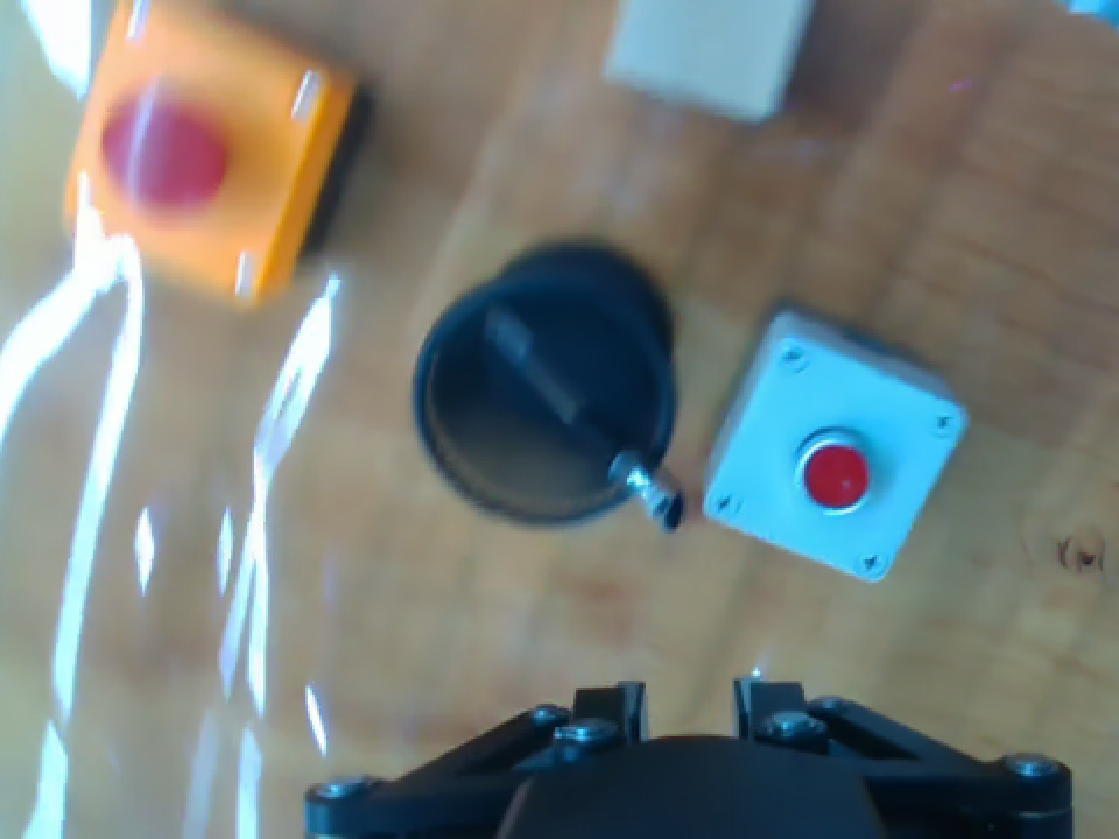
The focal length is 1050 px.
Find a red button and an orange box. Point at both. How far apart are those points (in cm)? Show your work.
Red button: pixel (838, 476), depth: about 36.6 cm
Orange box: pixel (185, 59), depth: about 35.0 cm
Gap in the image plane: about 25.9 cm
Depth gap = 36.6 - 35.0 = 1.6 cm
Straight-line distance = sqrt(gap in the image plane^2 + depth gap^2) = sqrt(25.9^2 + 1.6^2) = 25.9 cm
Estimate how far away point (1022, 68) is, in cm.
41.7
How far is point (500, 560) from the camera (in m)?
0.48
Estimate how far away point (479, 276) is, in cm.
43.7
